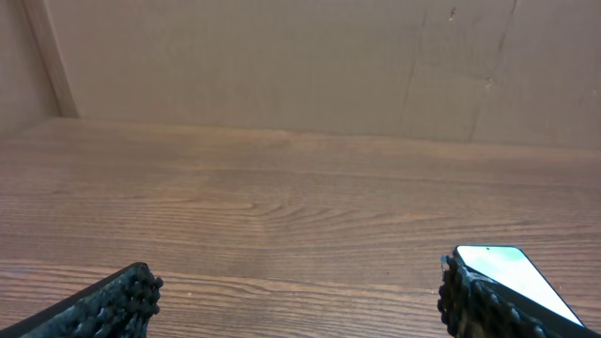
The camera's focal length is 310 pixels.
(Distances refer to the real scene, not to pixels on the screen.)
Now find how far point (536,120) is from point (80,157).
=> Roughly 83.2 centimeters
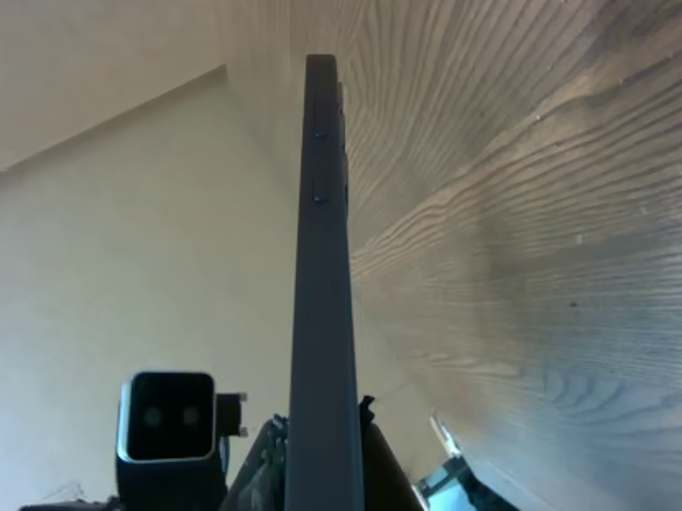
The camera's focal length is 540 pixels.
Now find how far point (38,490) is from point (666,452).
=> Roughly 87.4 centimeters
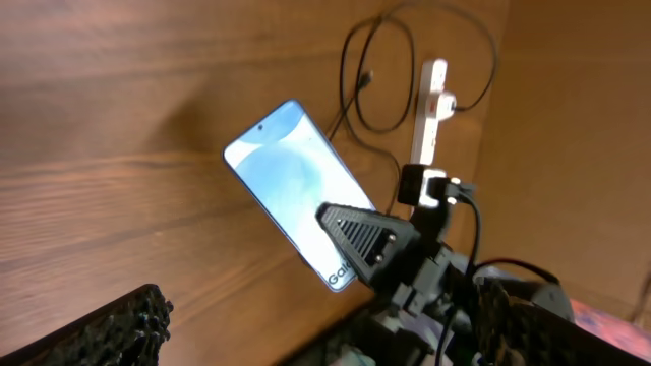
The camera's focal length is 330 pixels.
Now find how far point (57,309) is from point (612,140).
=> Roughly 105.9 centimeters
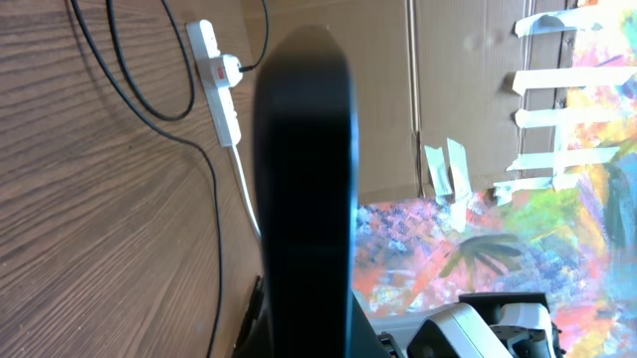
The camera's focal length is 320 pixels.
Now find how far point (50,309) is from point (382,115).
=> Roughly 86.6 centimeters
